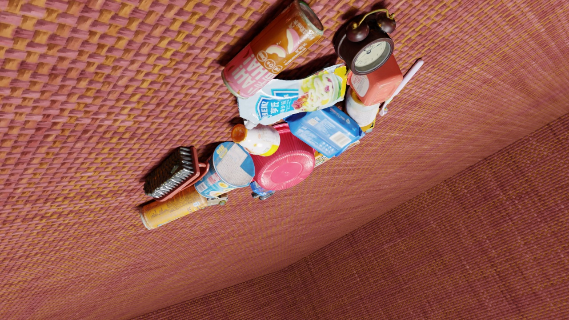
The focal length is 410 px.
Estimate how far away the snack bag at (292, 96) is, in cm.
69.8
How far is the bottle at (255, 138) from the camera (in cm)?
77.4
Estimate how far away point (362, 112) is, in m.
0.830
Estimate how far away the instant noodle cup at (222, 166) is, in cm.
83.9
